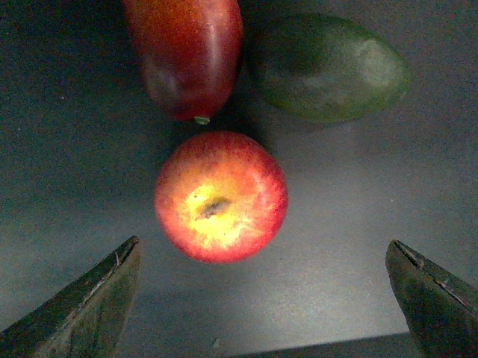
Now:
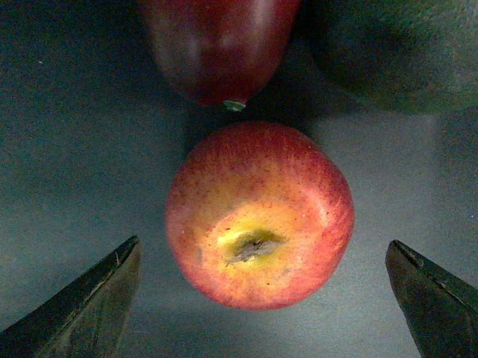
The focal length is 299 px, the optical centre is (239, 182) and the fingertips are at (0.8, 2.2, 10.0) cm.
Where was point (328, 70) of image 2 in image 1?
[264, 95]
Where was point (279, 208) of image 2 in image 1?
[228, 180]
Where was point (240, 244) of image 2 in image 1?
[204, 206]
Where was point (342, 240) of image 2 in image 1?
[274, 203]
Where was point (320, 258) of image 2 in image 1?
[258, 214]
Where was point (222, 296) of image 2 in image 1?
[194, 248]
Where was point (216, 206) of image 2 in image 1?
[187, 181]
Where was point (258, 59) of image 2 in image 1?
[216, 87]
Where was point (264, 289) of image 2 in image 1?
[222, 238]
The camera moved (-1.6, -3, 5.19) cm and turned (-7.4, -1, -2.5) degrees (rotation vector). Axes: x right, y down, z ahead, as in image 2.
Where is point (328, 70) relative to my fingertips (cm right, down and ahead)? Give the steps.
In image 1: (264, 95)
Lens distortion: small
With the camera's turn undone = (264, 95) rotated by (7.4, 1, 2.5) degrees = (275, 52)
Parallax in x = 275 − 328 = -53 px
Pixels from centre = 275 − 239 = 36 px
Depth = (focal length × move right − pixels from centre × move ahead) ÷ parallax = (299 × (-1.6) − 36 × 5.19) ÷ (-53) = (-478.4 − 186.84) ÷ (-53) = -665.24 ÷ (-53) = 12.6 cm
Right of the camera = (x − centre x) × depth ÷ focal length = (328 − 239) × 12.6 ÷ 299 = 3.8 cm
Down from the camera = (y − centre y) × depth ÷ focal length = (70 − 182) × 12.6 ÷ 299 = -4.7 cm
Offset = (right, down, depth) − fingertips = (3.8, -4.7, 12.6) − (0.8, 2.2, 10.0) = (3.0, -6.9, 2.6) cm
Between the fingers? no
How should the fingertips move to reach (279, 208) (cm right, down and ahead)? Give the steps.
In image 1: (228, 180)
Lens distortion: small
With the camera's turn undone = (228, 180) rotated by (7.4, 1, 2.5) degrees = (234, 141)
Parallax in y = 141 − 208 = -67 px
Pixels from centre = 141 − 182 = -41 px
Depth = (focal length × move down − pixels from centre × move ahead) ÷ parallax = (299 × (-3) − (-41) × 5.19) ÷ (-67) = (-897 − (-212.79)) ÷ (-67) = -684.21 ÷ (-67) = 10.2 cm
Right of the camera = (x − centre x) × depth ÷ focal length = (279 − 239) × 10.2 ÷ 299 = 1.4 cm
Down from the camera = (y − centre y) × depth ÷ focal length = (208 − 182) × 10.2 ÷ 299 = 0.9 cm
Offset = (right, down, depth) − fingertips = (1.4, 0.9, 10.2) − (0.8, 2.2, 10.0) = (0.6, -1.3, 0.2) cm
Between the fingers? maybe
